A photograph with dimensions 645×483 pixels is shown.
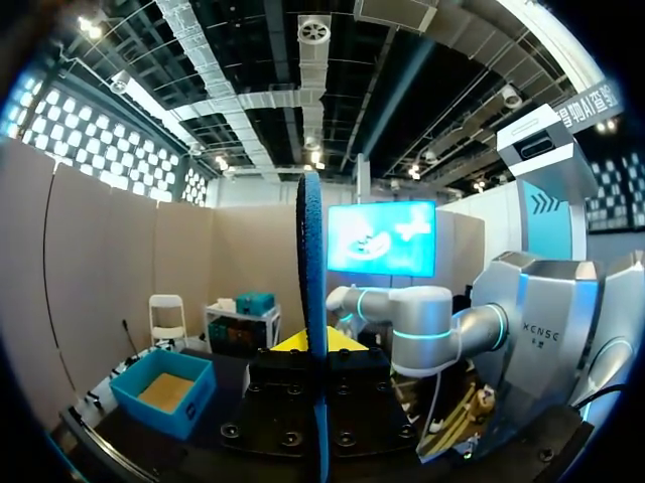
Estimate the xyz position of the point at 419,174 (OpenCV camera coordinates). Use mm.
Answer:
(3639, -2653, 6953)

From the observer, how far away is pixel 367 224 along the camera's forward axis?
1.90 meters

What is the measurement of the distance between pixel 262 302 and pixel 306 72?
394.5cm

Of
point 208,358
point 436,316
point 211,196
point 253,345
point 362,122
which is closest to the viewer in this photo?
point 436,316

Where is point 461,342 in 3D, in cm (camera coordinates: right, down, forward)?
(29.0, 19.9, 33.9)

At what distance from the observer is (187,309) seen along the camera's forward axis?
91.93 inches

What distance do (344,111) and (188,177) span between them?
5613 millimetres

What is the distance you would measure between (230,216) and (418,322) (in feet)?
8.86

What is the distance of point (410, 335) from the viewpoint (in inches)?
13.63

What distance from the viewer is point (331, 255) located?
2141 mm

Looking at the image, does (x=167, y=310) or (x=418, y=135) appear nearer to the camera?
(x=167, y=310)

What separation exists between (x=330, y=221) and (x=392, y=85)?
379.4 cm

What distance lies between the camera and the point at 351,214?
1.99 metres

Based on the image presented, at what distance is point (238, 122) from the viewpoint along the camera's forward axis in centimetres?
435.5

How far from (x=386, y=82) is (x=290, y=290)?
4.78 metres

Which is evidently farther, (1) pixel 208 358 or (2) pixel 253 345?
(2) pixel 253 345

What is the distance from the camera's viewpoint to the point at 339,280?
7.654 ft

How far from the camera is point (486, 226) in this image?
7.881 feet

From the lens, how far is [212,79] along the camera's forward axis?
109.85 inches

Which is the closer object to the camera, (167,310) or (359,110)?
(167,310)

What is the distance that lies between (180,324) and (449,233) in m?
3.54

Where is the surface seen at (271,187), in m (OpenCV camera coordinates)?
(-1.875, -2.235, 7.742)

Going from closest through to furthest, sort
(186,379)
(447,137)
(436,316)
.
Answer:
(436,316), (186,379), (447,137)
